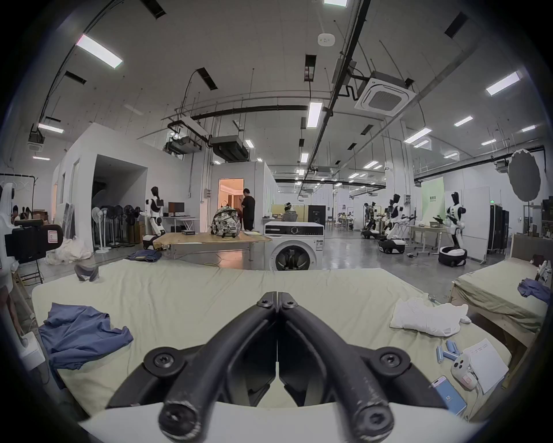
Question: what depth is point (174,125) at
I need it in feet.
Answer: roughly 12.2 feet

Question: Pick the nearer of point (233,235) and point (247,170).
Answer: point (233,235)

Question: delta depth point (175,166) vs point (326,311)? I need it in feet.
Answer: roughly 14.8 feet

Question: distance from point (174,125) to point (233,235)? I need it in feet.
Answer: roughly 15.2 feet

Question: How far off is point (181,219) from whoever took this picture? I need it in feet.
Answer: roughly 15.9 feet

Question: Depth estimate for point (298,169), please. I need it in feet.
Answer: roughly 24.3 feet

